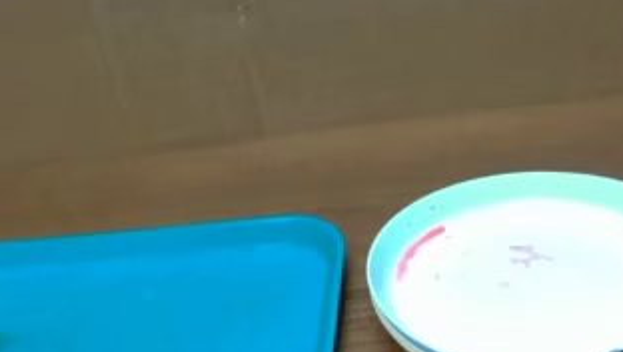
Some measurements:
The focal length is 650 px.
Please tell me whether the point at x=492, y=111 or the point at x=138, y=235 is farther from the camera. The point at x=492, y=111.
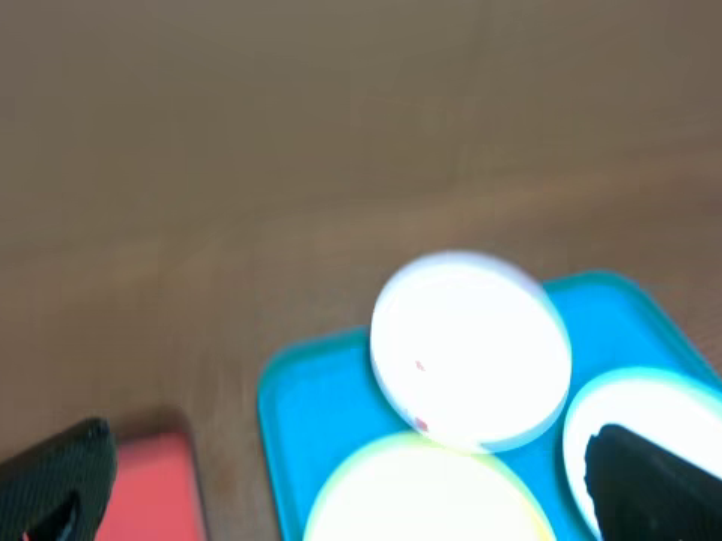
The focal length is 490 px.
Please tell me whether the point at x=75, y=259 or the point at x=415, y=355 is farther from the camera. The point at x=75, y=259.
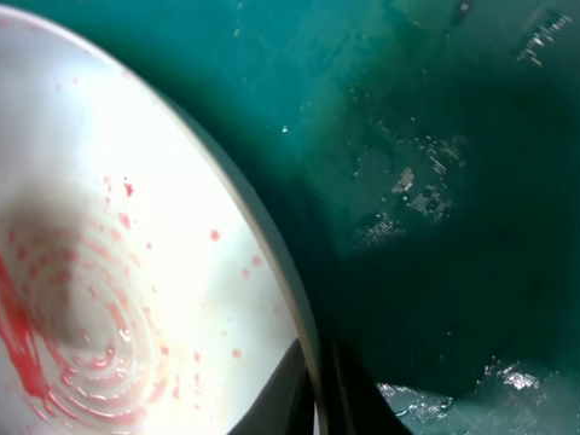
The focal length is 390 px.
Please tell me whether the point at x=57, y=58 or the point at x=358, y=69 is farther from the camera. The point at x=57, y=58.
